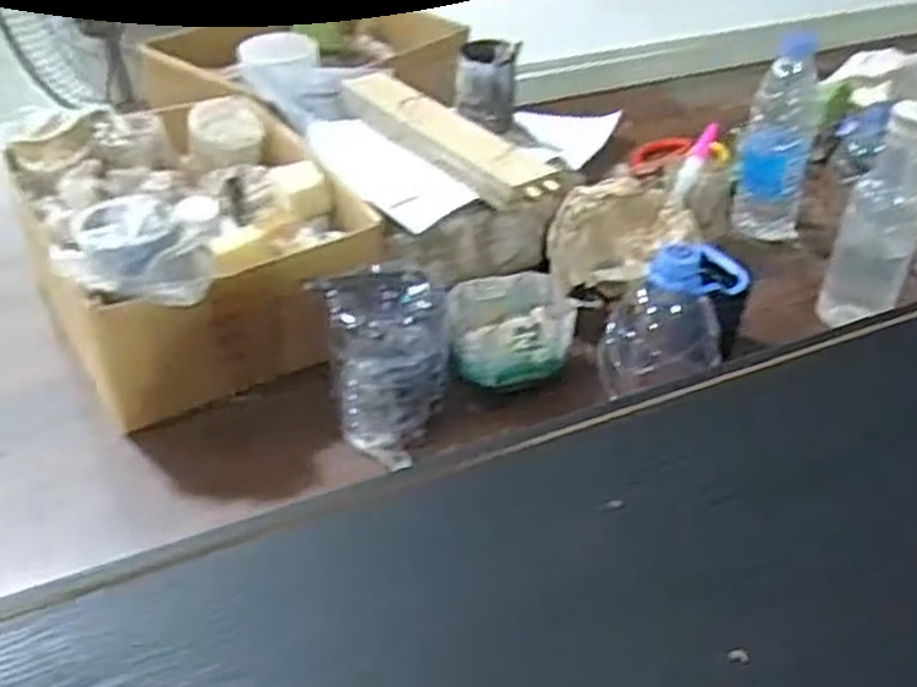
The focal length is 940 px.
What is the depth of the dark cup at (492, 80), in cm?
92.4
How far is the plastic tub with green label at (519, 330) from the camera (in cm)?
78.2
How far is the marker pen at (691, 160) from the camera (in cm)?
92.8
